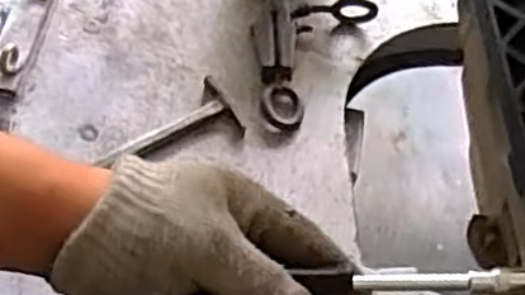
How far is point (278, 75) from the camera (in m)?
1.13
